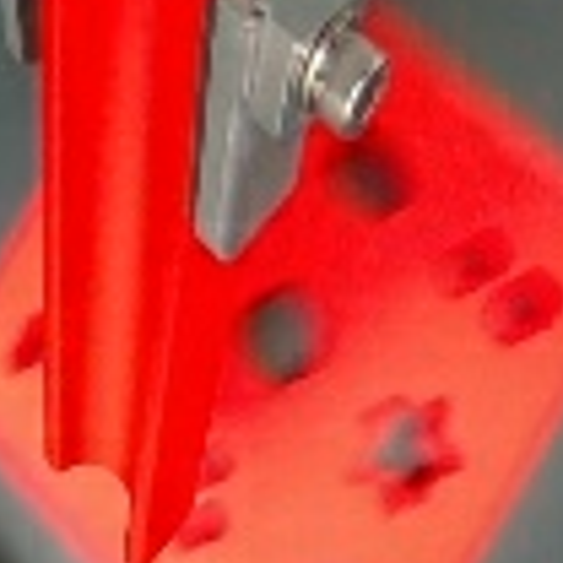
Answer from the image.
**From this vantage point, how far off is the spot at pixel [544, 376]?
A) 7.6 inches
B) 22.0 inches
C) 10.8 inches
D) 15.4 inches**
D)

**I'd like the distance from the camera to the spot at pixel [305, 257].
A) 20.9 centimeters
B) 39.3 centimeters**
B)

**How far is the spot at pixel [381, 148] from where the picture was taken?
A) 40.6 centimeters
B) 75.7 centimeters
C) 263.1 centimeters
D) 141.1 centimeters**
A)

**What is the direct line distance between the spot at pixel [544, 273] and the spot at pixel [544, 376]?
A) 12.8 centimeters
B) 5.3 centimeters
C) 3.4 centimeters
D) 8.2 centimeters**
C)

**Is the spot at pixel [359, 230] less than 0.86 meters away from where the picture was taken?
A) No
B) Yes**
B)

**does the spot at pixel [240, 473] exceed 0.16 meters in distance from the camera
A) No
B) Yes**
B)

